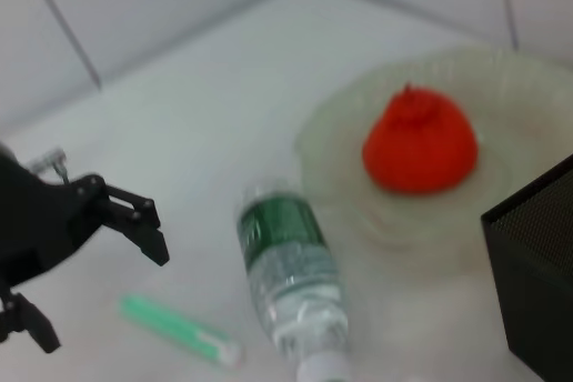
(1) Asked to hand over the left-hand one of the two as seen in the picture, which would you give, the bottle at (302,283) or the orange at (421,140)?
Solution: The bottle
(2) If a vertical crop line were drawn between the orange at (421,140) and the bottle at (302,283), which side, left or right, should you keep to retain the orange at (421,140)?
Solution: Right
